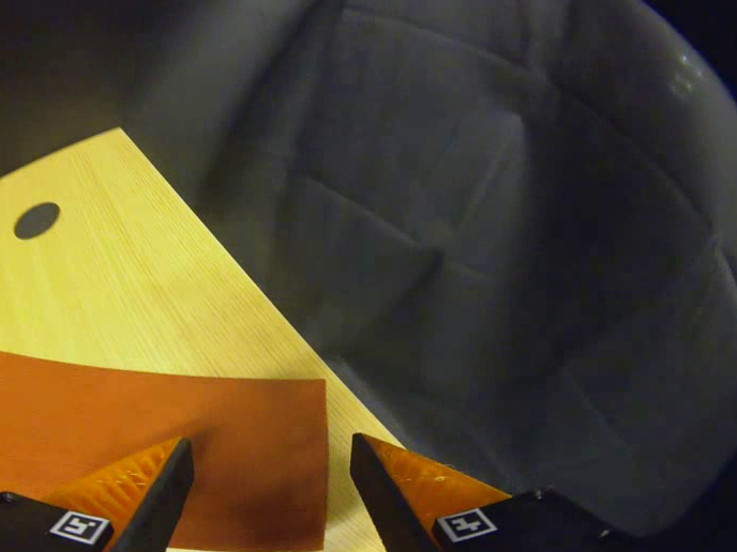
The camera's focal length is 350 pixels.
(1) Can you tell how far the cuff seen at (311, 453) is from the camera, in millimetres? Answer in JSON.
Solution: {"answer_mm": 171}
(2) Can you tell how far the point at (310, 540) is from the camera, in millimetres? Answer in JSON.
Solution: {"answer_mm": 134}
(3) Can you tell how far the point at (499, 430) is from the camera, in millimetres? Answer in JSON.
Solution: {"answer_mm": 591}
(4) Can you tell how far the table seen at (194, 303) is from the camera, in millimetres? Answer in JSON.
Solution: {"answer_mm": 211}
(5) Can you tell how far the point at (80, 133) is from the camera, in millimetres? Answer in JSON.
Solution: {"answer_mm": 288}
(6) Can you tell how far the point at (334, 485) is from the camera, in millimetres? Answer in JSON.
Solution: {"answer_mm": 162}
